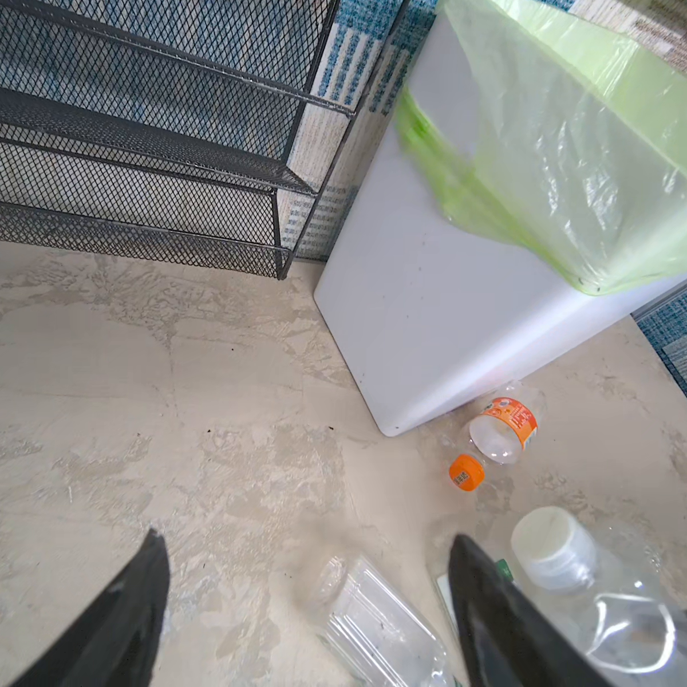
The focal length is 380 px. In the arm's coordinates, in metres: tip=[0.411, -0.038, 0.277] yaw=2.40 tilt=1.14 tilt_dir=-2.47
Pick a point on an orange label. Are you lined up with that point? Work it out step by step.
Orange label: pixel (503, 409)
Going straight down, the gripper lands at: (197, 616)
Offset right in the image ~ 0.303 m
Offset up in the image ~ 0.177 m
Image right, in the arm's axes = (cos(yaw), sin(yaw)) = (cos(2.40), sin(2.40)) = (-0.737, 0.675)
Image up, in the arm's axes = (-sin(yaw), cos(yaw)) = (-0.675, -0.737)
Move = offset right * image right + offset up * image up = 0.303 * (-0.737, 0.675) + 0.177 * (-0.675, -0.737) = (-0.343, 0.074) m
Goal = tip + move = (0.411, -0.038) + (-0.343, 0.074) = (0.068, 0.036) m
Length of the move = sqrt((-0.343)**2 + 0.074**2) = 0.351 m
Lined up (within 0.02 m)? 0.351 >= 0.02, so no
